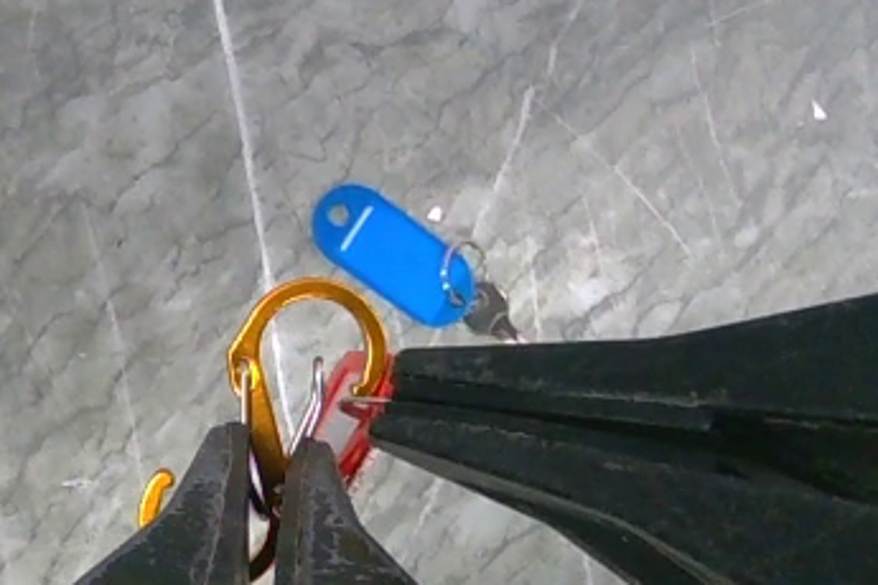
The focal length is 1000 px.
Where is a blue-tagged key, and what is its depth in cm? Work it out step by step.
Pixel: (365, 235)
Endpoints: (319, 202), (466, 306)
Span in the image = √((466 − 319)² + (306 − 202)²) = 180 px
Real span ≈ 4.8 cm
Distance from the camera = focal length × real span ÷ span in the image = 1000 × 4.8 ÷ 180 = 26.7 cm
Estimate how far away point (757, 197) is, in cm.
30.0
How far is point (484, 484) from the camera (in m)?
0.125
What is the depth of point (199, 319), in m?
0.251
